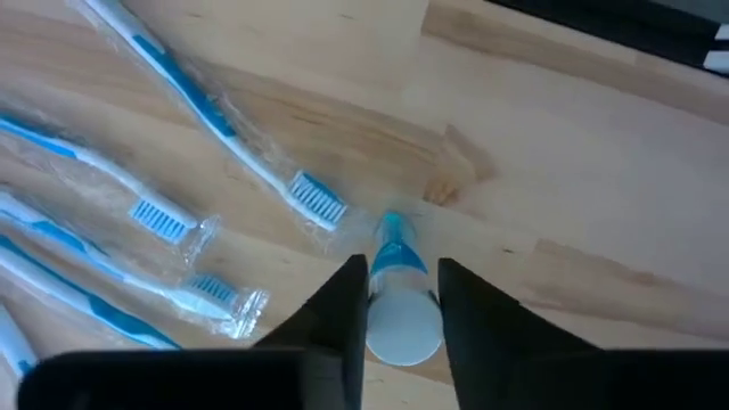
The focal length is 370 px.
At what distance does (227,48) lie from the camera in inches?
7.21

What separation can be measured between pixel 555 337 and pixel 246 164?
6.42 inches

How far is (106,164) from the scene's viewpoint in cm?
18.8

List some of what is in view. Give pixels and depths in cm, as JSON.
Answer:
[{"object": "small white-and-blue bottle", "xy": [398, 289], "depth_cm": 10.8}]

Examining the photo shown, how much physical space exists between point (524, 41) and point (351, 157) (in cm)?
10.4

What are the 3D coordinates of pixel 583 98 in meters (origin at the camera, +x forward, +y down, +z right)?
(0.187, -0.056, 0.110)

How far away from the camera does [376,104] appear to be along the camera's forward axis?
0.186 meters

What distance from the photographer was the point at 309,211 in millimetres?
190

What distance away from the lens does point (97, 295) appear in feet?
0.643

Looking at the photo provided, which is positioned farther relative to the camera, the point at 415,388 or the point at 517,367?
the point at 415,388

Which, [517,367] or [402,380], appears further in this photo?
[402,380]

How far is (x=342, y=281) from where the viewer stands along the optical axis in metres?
0.087

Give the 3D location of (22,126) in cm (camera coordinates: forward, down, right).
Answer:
(18.5, -4.1, -17.5)

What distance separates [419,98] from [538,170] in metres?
0.072

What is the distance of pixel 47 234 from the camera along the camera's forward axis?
0.622 ft

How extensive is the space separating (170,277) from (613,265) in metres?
0.236

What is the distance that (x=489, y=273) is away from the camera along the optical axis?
0.197 meters

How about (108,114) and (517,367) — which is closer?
(517,367)
